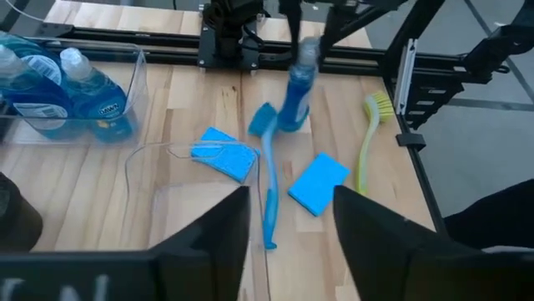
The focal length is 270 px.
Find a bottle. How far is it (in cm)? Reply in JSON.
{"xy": [294, 113], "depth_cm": 43.1}
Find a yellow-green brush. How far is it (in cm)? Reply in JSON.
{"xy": [377, 105], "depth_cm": 55.0}
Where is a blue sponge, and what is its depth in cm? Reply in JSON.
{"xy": [325, 174], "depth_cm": 46.9}
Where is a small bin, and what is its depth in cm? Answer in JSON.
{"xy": [115, 58], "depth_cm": 53.2}
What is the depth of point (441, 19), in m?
2.372
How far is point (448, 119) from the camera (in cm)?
176.9
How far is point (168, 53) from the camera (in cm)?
56.3
